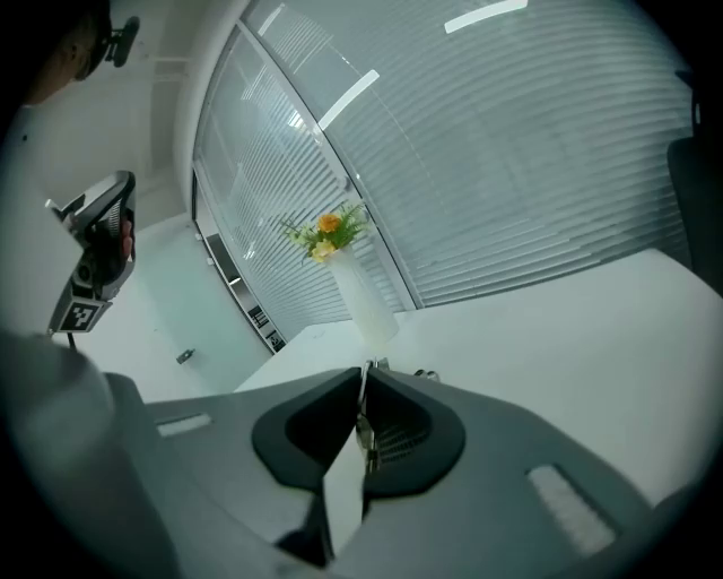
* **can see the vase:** yes
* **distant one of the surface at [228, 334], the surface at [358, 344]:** the surface at [228, 334]
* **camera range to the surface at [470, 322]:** 30.3 centimeters
